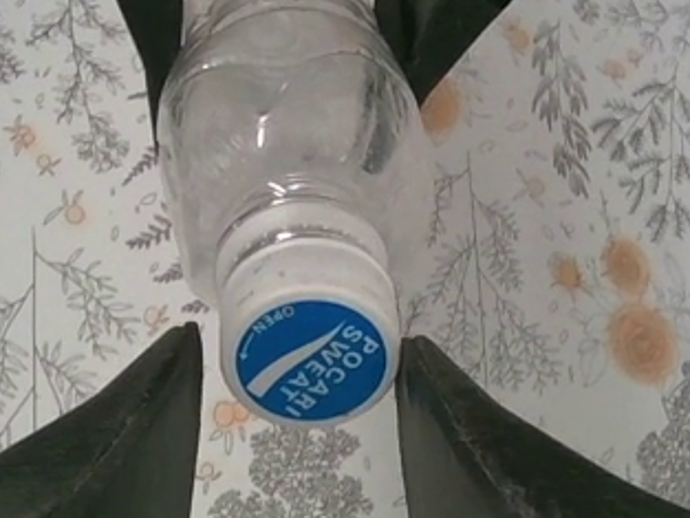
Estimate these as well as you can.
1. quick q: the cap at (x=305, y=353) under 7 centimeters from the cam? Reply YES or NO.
NO
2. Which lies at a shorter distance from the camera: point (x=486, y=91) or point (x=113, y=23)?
point (x=113, y=23)
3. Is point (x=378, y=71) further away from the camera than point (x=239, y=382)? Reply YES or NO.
YES
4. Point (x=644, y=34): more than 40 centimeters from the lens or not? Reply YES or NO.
YES
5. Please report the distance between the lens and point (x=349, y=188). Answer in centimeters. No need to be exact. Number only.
16
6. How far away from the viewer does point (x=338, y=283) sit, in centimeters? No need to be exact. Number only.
14
